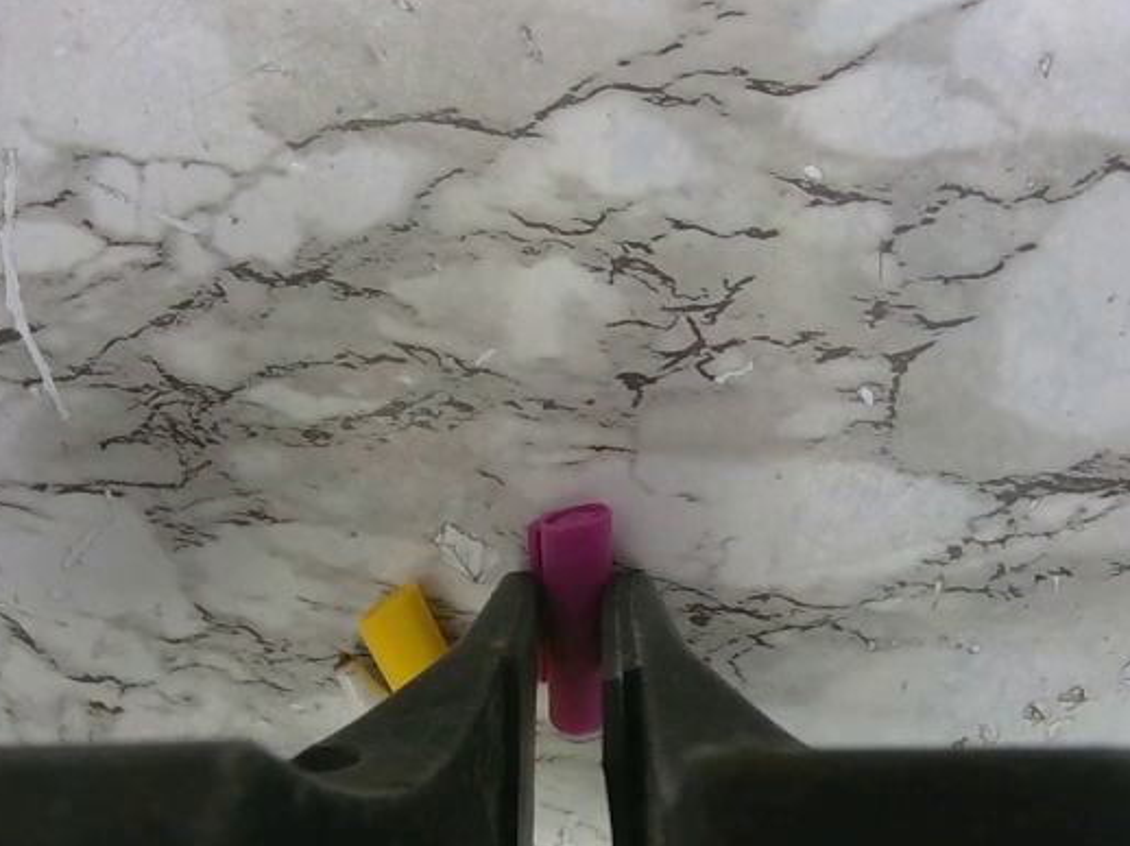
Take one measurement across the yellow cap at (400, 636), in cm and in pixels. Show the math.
Physical size ≈ 1.2 cm
Edge pixels: (370, 654), (431, 619)
Apparent size = sqrt((431 - 370)^2 + (654 - 619)^2) = 70 px
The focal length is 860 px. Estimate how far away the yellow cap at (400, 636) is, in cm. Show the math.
Distance from the camera = focal length * physical size / apparent size = 860 * 1.2 / 70 = 14.7 cm
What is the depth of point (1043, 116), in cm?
11.9
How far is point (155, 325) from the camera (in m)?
0.14
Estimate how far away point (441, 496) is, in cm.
14.7
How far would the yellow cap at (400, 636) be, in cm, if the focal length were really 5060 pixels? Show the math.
Distance from the camera = focal length * physical size / apparent size = 5060 * 1.2 / 70 = 86.7 cm
